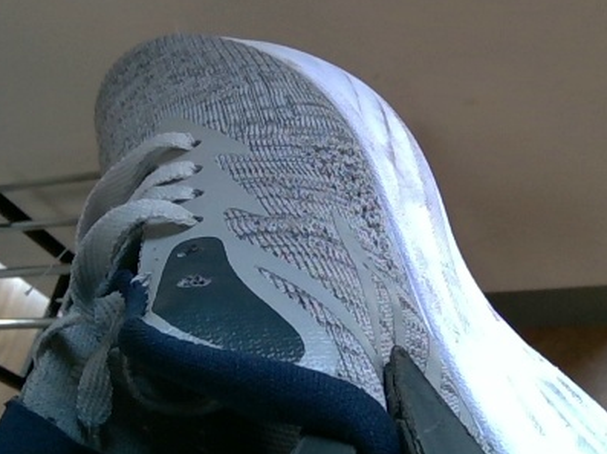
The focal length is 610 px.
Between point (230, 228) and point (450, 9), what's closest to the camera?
point (230, 228)
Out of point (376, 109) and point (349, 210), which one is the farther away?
point (376, 109)
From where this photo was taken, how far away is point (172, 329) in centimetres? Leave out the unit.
9.2
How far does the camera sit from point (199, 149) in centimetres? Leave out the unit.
15.5
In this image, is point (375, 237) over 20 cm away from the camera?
No
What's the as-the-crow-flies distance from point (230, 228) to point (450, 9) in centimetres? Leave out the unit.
40.6
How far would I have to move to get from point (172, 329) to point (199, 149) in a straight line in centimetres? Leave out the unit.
7.3
